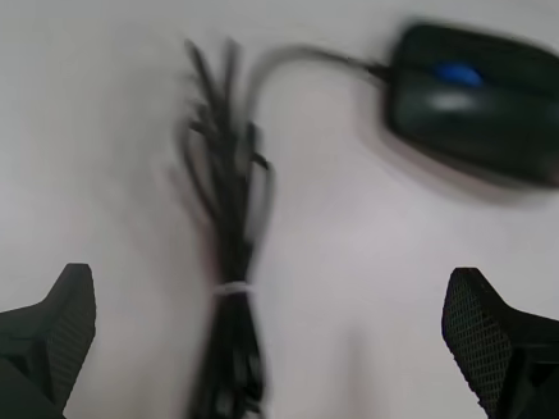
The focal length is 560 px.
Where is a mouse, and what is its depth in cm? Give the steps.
Location: (496, 101)
Edge pixels: (468, 174), (502, 37)
Size in pixels = sqrt((502 - 468)**2 + (174 - 37)**2) = 141 px
Real size ~ 6.2 cm
Distance = focal length * real size / size in pixels = 560 * 6.2 / 141 = 24.6 cm
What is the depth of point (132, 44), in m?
0.21
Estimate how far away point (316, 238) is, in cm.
22.7
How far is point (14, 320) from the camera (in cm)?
11.6
